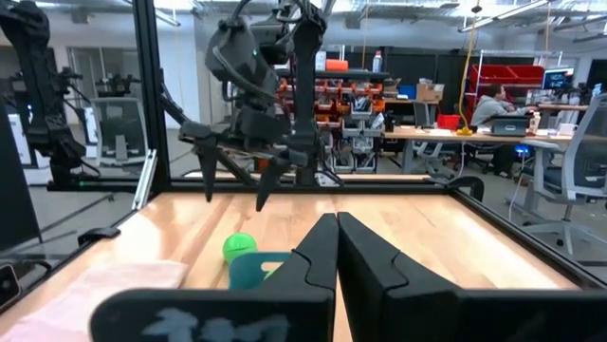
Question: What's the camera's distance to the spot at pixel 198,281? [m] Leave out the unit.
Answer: 0.413

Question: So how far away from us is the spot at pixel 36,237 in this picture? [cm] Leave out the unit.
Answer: 233.3

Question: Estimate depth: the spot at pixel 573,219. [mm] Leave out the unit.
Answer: 2571

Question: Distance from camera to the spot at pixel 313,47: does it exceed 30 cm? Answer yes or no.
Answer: yes

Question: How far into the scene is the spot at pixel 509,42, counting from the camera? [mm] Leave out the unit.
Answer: 4584

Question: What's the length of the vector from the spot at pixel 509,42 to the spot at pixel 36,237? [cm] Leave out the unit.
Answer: 614.6

